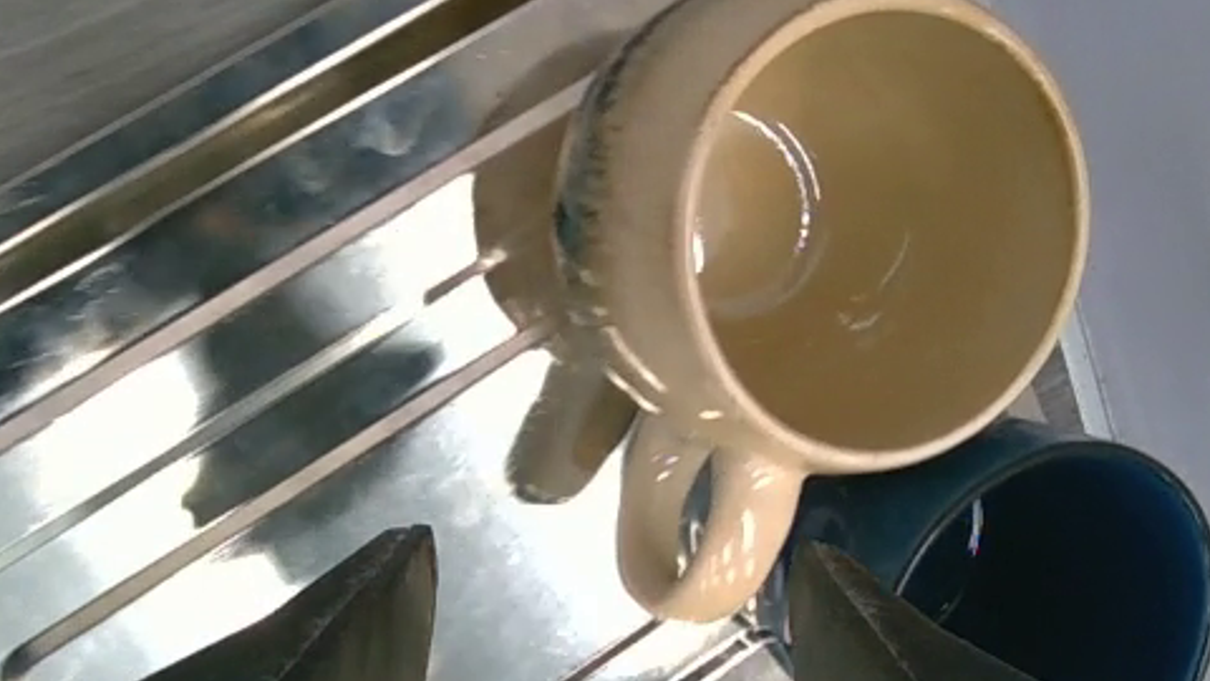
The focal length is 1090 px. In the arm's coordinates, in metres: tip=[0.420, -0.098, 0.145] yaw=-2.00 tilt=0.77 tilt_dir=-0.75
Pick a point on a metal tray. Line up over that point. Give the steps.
Metal tray: pixel (13, 470)
Spot straight below the gripper: (461, 426)
Error right in the image ≈ -0.100 m
Error up in the image ≈ -0.005 m
Image right, in the arm's axes = (cos(yaw), sin(yaw)) = (cos(-2.00), sin(-2.00)) = (-0.416, -0.909)
Image up, in the arm's axes = (-sin(yaw), cos(yaw)) = (0.909, -0.416)
Move = error right · image right + error up · image up = -0.100 · (-0.416, -0.909) + (-0.005) · (0.909, -0.416) = (0.037, 0.093) m
Goal = tip + move = (0.420, -0.098) + (0.037, 0.093) = (0.457, -0.005) m
Distance to move = √(0.037² + 0.093²) = 0.100 m
Already lined up (within 0.02 m)? 0.100 ≥ 0.02, so no
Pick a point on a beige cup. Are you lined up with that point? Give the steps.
Beige cup: pixel (820, 175)
Spot straight below the gripper: (461, 426)
Error right in the image ≈ 0.084 m
Error up in the image ≈ 0.062 m
Image right, in the arm's axes = (cos(yaw), sin(yaw)) = (cos(-2.00), sin(-2.00)) = (-0.416, -0.909)
Image up, in the arm's axes = (-sin(yaw), cos(yaw)) = (0.909, -0.416)
Move = error right · image right + error up · image up = 0.084 · (-0.416, -0.909) + 0.062 · (0.909, -0.416) = (0.021, -0.102) m
Goal = tip + move = (0.420, -0.098) + (0.021, -0.102) = (0.441, -0.200) m
Distance to move = √(0.021² + (-0.102)²) = 0.104 m
Lined up (within 0.02 m)? 0.104 ≥ 0.02, so no
